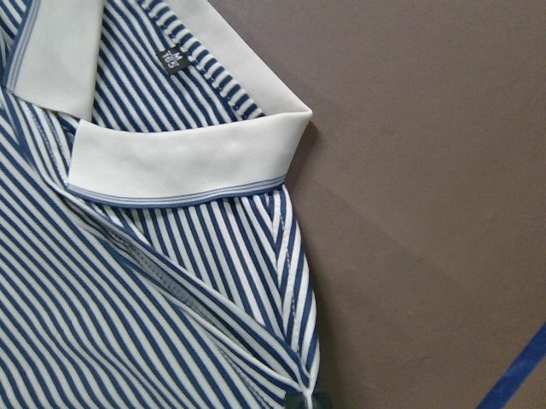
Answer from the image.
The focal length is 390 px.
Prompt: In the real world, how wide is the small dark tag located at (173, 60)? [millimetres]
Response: Approximately 13 millimetres.

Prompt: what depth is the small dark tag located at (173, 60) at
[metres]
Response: The small dark tag located at (173, 60) sits about 0.225 metres away.

